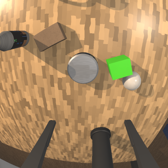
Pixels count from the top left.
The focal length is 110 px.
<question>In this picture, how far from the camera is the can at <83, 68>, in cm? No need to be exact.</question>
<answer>28 cm</answer>
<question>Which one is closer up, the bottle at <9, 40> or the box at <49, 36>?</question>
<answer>The bottle</answer>
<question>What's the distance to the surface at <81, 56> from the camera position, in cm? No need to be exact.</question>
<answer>26 cm</answer>
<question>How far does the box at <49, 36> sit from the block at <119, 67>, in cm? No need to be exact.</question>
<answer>20 cm</answer>
